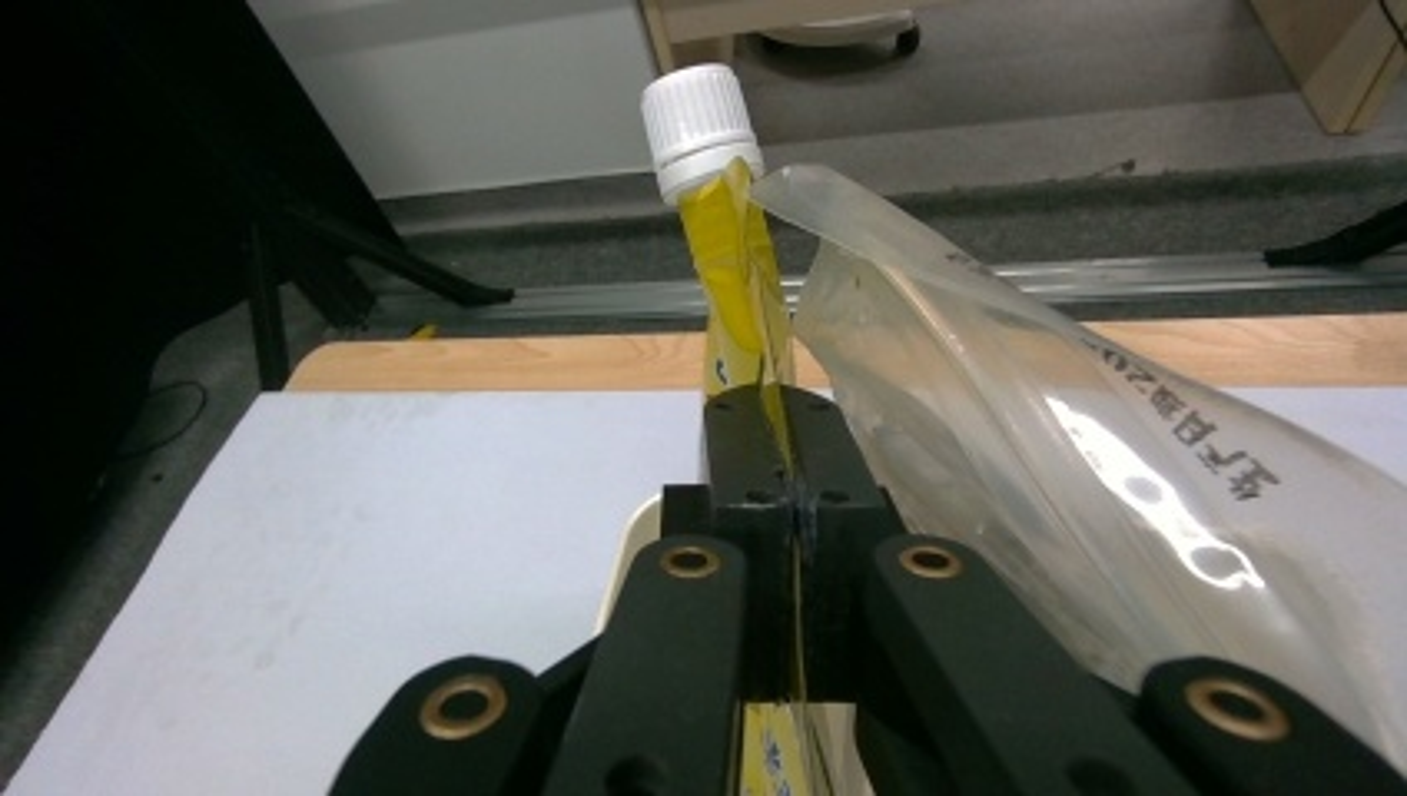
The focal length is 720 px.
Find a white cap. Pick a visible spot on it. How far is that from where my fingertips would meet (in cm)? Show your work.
Where the fingertips would meet: pixel (758, 452), depth ~ 11.2 cm
White cap: pixel (701, 137), depth ~ 12.1 cm
Ahead = object depth - fingertip depth = 12.1 - 11.2 = 0.9 cm
Right of the fingertips ~ -0.9 cm
Down from the fingertips ~ -5.2 cm
Total distance = sqrt(ahead**2 + right**2 + down**2) = sqrt(0.9**2 + (-0.9)**2 + (-5.2)**2) = 5.4 cm
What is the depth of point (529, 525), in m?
0.399
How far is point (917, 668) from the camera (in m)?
0.060
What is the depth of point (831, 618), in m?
0.082
